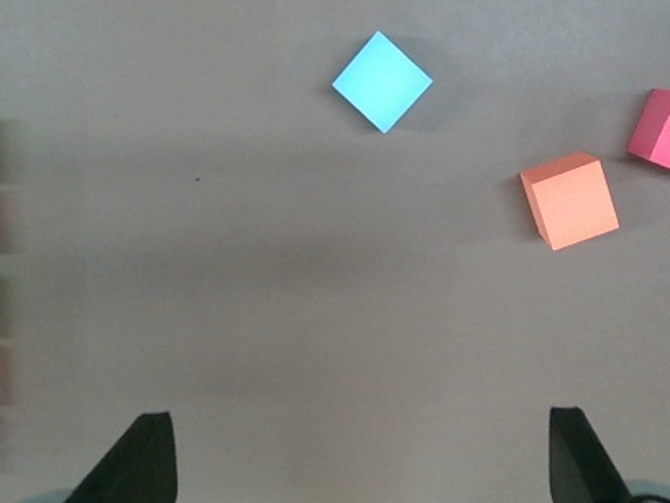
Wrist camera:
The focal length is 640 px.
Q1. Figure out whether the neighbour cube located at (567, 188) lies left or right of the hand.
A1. right

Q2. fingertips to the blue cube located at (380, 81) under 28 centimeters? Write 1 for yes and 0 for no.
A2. 0

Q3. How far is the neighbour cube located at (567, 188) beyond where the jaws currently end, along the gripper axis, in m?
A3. 0.38 meters

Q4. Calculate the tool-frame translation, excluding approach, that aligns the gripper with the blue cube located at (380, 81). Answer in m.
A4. 0.01 meters to the left, 0.11 meters up

